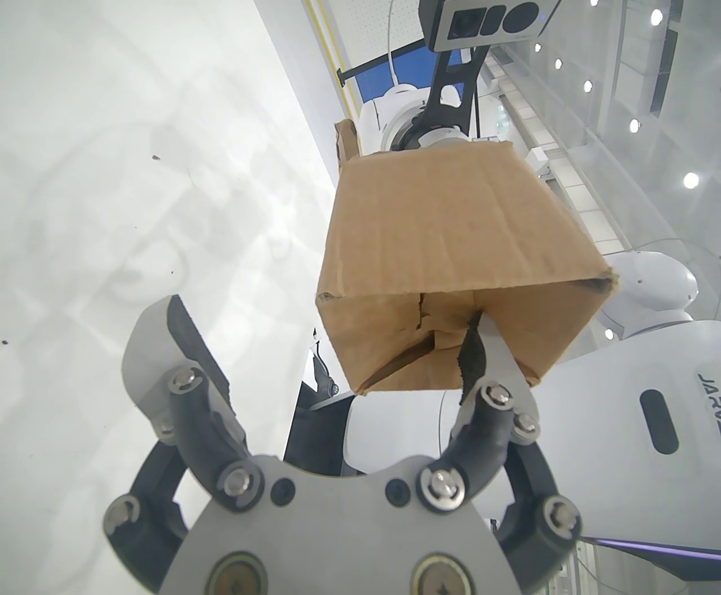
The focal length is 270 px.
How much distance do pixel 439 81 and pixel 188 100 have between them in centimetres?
25.7

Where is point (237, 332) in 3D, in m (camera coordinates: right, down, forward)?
(-0.126, 0.035, 0.319)

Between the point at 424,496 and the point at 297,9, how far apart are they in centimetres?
291.3

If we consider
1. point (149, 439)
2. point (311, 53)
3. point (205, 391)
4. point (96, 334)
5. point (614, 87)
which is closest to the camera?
point (205, 391)

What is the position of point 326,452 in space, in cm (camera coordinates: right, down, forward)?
(-4.4, 38.1, 67.7)

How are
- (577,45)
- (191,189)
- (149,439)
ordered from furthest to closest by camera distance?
(577,45)
(191,189)
(149,439)

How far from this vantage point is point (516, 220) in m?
0.084

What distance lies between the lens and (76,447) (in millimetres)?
164

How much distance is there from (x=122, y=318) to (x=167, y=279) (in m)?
0.051

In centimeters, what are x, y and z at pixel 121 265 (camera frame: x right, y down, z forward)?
(-17.7, -2.9, 20.6)

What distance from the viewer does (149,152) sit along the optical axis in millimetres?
233

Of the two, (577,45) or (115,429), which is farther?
(577,45)

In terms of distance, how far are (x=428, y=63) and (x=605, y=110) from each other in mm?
3717

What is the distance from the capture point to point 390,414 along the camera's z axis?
0.496 meters

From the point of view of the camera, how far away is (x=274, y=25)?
154.9 centimetres

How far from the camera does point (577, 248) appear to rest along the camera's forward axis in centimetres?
7.3

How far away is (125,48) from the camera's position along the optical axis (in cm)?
21.1

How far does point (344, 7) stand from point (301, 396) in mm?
2962

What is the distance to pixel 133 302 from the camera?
0.699 ft

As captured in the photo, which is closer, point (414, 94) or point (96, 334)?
point (96, 334)

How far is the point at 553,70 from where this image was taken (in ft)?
14.609

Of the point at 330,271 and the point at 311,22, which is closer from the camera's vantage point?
the point at 330,271

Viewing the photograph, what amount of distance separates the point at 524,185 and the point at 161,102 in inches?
12.68
